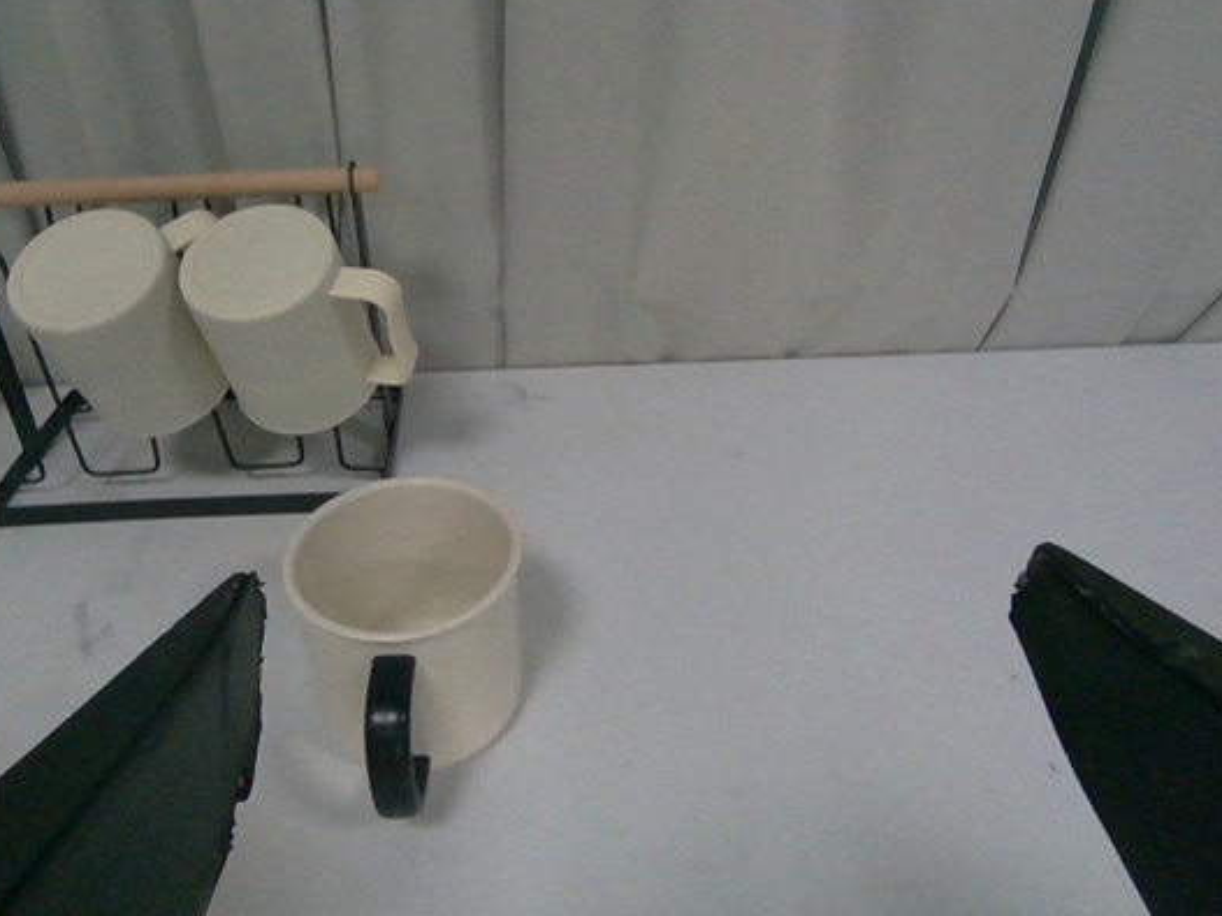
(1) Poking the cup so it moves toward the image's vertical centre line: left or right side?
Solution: left
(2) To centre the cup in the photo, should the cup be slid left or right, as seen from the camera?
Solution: right
